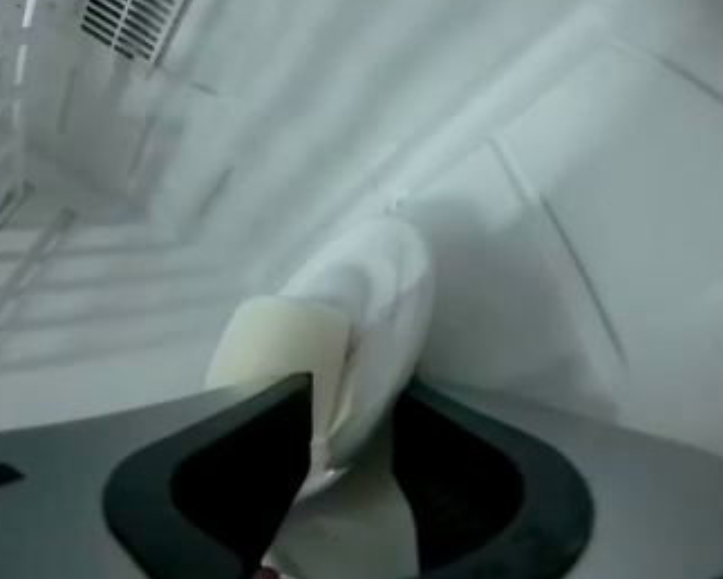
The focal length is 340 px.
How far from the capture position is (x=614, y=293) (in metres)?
0.080

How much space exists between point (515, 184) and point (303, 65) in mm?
120

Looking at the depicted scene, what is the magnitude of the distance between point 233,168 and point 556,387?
207 mm

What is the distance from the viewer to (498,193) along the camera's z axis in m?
0.121

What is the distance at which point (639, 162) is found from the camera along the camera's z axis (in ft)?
0.261

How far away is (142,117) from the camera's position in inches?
6.61

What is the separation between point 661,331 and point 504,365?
45 millimetres

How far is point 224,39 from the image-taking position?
0.438 ft

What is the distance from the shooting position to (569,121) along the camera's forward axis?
10.2cm

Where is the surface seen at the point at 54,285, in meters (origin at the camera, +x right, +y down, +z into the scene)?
(-0.207, 0.007, 0.186)

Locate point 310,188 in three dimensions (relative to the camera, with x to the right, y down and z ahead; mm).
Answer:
(-34, -66, 214)

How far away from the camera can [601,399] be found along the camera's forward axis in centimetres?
7.7

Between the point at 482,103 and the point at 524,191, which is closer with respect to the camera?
the point at 524,191

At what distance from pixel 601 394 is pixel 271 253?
23.8 centimetres

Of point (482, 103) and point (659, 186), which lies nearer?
point (659, 186)

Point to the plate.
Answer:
[383,302]

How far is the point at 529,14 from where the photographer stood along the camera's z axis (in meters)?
0.117
